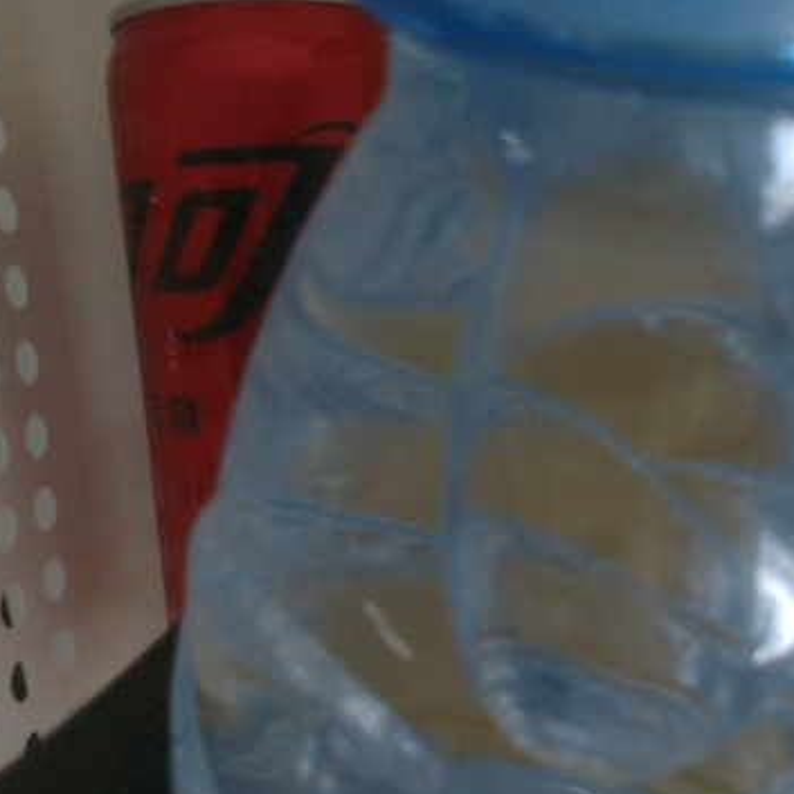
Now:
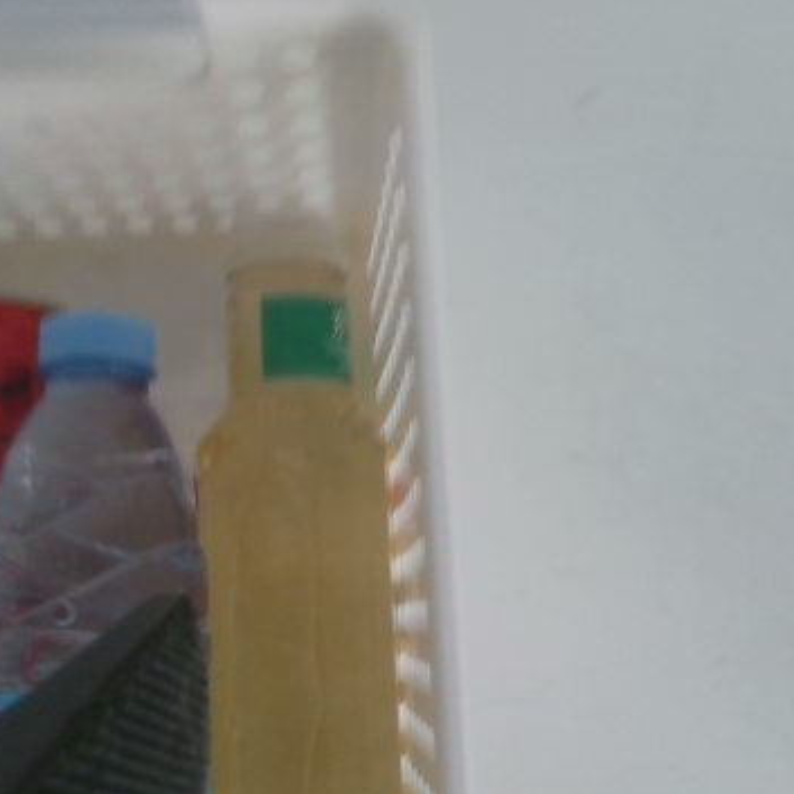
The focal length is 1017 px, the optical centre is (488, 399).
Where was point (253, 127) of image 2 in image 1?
out of view
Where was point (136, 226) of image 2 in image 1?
out of view
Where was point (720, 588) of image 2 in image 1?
out of view
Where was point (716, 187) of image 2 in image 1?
out of view
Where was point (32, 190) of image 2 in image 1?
out of view
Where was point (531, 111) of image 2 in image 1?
out of view
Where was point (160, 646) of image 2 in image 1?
on the gripper
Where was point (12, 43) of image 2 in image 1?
out of view
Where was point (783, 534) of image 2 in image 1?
out of view
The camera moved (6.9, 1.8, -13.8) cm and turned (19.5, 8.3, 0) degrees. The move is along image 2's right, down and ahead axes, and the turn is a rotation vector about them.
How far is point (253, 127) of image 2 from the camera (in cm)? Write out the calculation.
Match in image 1: out of view, so can't triangulate
Estimated depth: about 30.7 cm
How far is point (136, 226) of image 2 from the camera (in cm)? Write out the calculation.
Match in image 1: out of view, so can't triangulate
Estimated depth: about 36.2 cm
